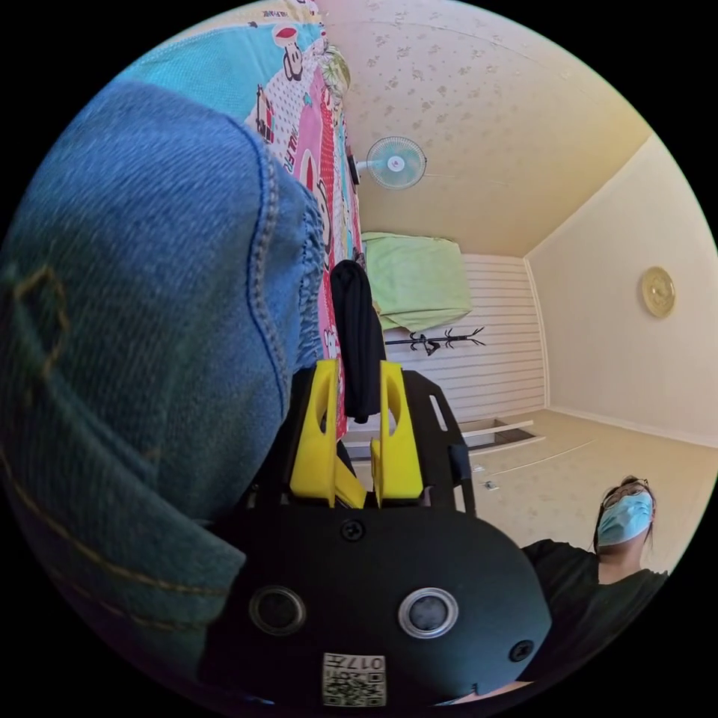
Question: Compute the depth of the point at column 425, row 343 in camera coordinates. Roughly is fine.
Answer: about 7 feet

Question: The point at column 545, row 299 and the point at column 509, row 532: which of them is farther from the lens?
Answer: the point at column 545, row 299

Question: Under 3 feet from the camera, the point at column 410, row 257? Yes or no?
Answer: no

Question: What is the distance between the camera and the point at column 419, row 244? Roughly is fine.
Answer: about 7 feet

Question: distance from camera to the point at column 479, row 292? Roughly is fine.
Answer: about 7 feet

Question: The point at column 526, row 225 is how far from the camera? Roughly is fine.
Answer: about 5 feet

Question: If you measured straight from the point at column 419, row 244 to the point at column 526, row 225 with a ruler, what would you get? Roughly is fine.
Answer: about 4 feet

